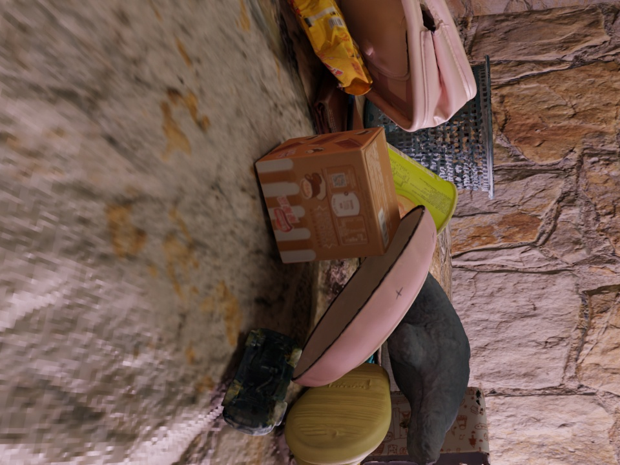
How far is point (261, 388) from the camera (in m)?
0.41
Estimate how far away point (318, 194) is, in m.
0.48
